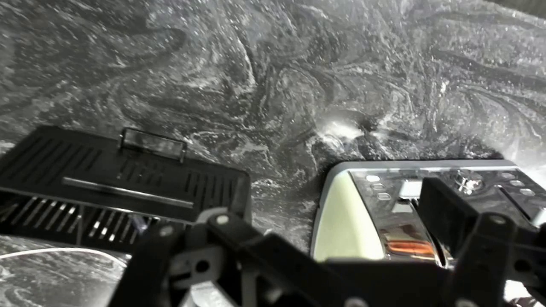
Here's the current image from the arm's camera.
distance camera to the black divided holder near (127,170):
331 mm.
measured depth of the pale lever near (411,189):
348 mm.
the spot at (110,205) distance from viewpoint:
286 mm.
lens-to-spot at (315,180) distance:
431 mm.
the spot at (100,270) camera distance:
479 mm.
depth margin the spot at (31,88) over the spot at (254,283):
233 mm.
measured depth of the spot at (282,212):
454 mm.
the spot at (103,289) depth estimate:
501 mm.
